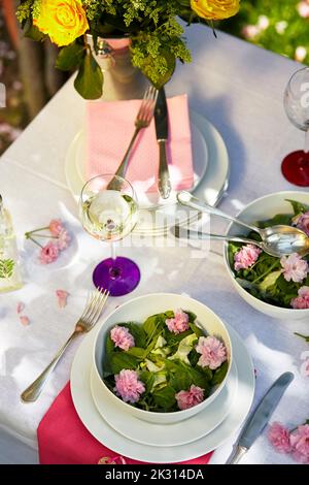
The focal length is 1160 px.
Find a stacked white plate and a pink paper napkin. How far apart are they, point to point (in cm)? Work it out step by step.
Stacked white plate: pixel (162, 435), depth: about 160.5 cm
Pink paper napkin: pixel (76, 439), depth: about 164.2 cm
Offset across the image: about 12.1 cm
Depth offset = 164.2 - 160.5 = 3.7 cm
Total distance = sqrt(offset across the image^2 + depth offset^2) = sqrt(12.1^2 + 3.7^2) = 12.7 cm
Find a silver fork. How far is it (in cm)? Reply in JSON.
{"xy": [79, 329], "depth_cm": 173.2}
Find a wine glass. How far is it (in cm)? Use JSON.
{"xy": [110, 229], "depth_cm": 172.5}
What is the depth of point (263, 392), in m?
1.681
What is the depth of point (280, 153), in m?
1.942
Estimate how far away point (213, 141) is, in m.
1.928
